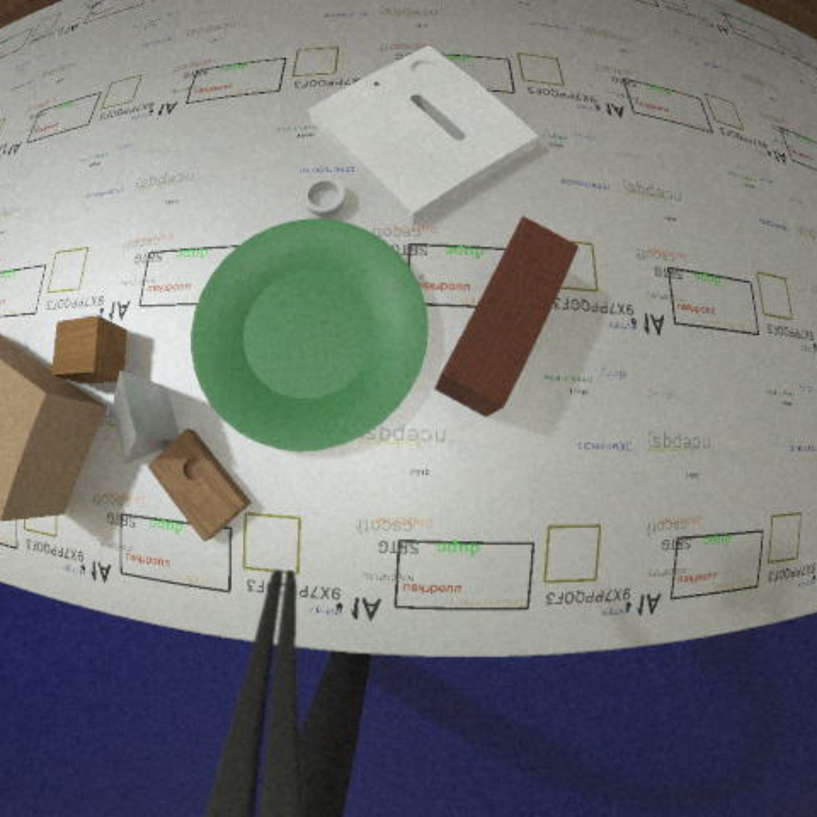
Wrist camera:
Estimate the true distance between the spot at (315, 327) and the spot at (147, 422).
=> 13 cm.
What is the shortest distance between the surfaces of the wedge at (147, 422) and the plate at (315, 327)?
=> 3 cm.
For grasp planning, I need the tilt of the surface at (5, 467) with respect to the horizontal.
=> 1 degree.
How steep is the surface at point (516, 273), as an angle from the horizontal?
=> 0 degrees.
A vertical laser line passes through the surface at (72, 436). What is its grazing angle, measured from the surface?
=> 0 degrees.
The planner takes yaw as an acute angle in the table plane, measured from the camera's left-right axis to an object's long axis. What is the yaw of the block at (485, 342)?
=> 61 degrees.
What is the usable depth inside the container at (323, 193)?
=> 1 cm.
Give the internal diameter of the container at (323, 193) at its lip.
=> 2 cm.
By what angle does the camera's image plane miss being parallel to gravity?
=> 83 degrees.
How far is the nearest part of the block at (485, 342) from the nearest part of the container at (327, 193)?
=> 12 cm.
